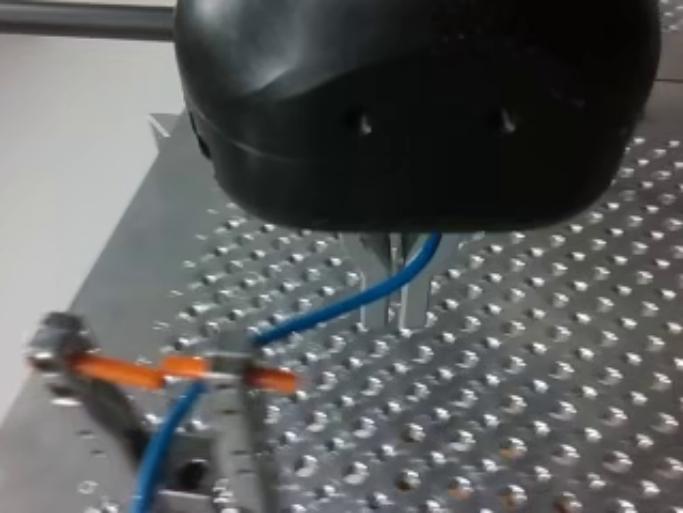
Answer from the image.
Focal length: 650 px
The point at x=18, y=488 appears at a camera distance of 25.5 centimeters.
The point at x=37, y=246 is at a depth of 139.9 centimeters.
Of the two, the point at x=491, y=387 and the point at x=289, y=234, the farther is the point at x=289, y=234.
Of the point at x=35, y=240 and the point at x=611, y=358, the one in front from the camera's view is the point at x=611, y=358.
The camera's distance to the point at x=338, y=477 comes out to 25.3 centimeters.
